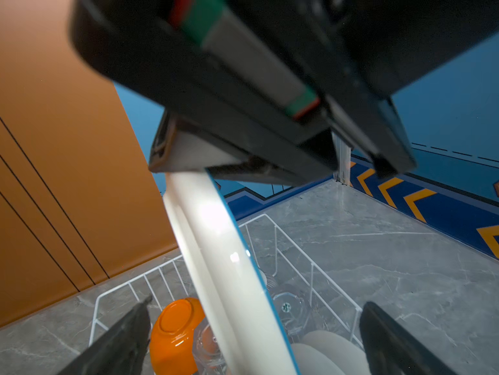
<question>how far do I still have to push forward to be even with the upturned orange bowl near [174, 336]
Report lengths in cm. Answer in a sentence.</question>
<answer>In the pointing direction, the distance still to close between the jaws and the upturned orange bowl near [174, 336] is 14.0 centimeters.</answer>
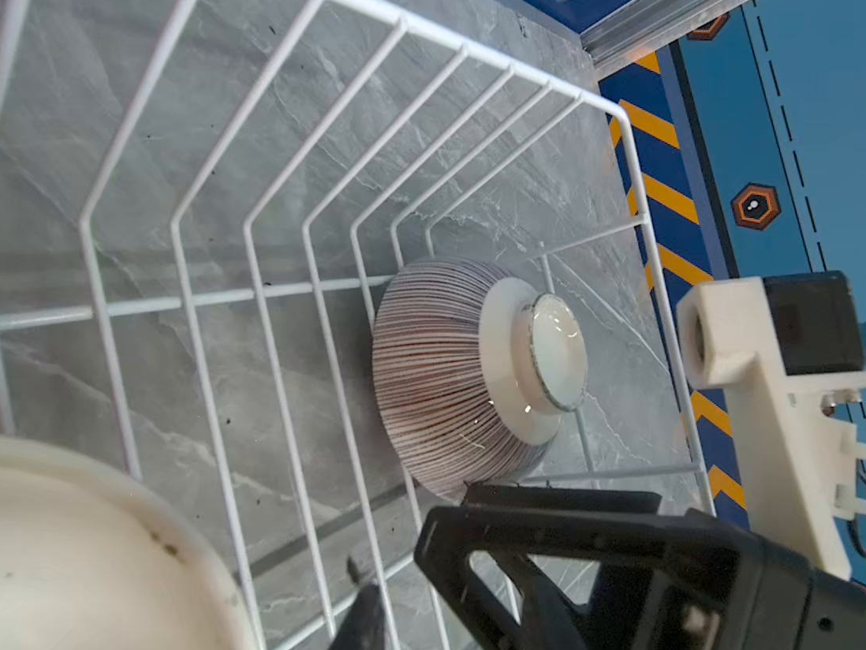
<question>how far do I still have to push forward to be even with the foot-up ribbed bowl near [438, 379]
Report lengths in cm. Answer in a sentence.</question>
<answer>In the pointing direction, the distance still to close between the jaws and the foot-up ribbed bowl near [438, 379] is 11.5 centimeters.</answer>
